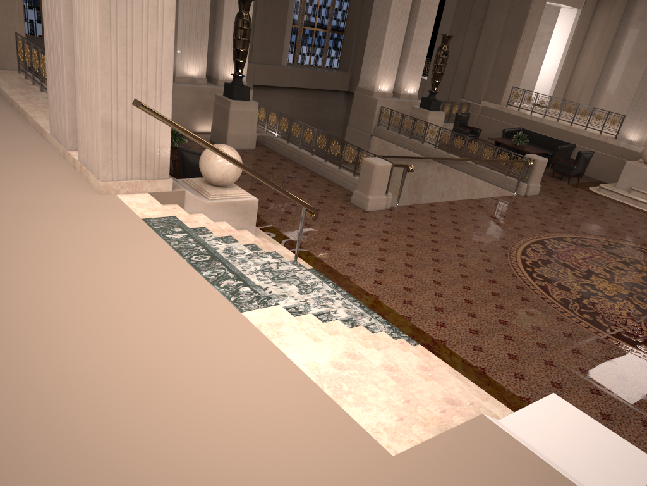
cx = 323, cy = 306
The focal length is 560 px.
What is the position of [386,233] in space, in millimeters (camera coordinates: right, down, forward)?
(992, -1142, 8697)

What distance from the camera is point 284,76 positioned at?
20.6 meters

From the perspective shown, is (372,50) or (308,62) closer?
(372,50)

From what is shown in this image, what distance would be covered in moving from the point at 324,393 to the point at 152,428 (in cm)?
99

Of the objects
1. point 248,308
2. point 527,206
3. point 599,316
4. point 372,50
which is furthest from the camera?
point 372,50

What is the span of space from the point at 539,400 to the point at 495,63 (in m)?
16.6

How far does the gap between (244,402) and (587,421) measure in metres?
2.32

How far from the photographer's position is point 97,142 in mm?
5261

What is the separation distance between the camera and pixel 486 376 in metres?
5.55

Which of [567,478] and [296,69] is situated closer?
[567,478]

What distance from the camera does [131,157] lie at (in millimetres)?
5450

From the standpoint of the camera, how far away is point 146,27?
196 inches

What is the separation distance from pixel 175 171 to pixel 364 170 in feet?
10.2

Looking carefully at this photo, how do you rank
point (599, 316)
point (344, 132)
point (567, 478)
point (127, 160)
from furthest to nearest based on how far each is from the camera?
point (344, 132)
point (599, 316)
point (127, 160)
point (567, 478)

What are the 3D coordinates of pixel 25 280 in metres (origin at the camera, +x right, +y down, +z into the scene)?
(-2.04, -0.18, 3.81)

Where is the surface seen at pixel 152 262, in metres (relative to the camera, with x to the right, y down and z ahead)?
(-1.34, -0.34, 4.35)

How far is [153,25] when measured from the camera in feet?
16.4

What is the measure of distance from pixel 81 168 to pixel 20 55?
478 cm

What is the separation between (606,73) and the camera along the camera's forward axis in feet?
66.5

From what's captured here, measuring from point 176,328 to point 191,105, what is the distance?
9.70 metres

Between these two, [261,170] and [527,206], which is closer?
[261,170]

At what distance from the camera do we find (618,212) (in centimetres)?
1252

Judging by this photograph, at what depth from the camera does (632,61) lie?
64.1 feet
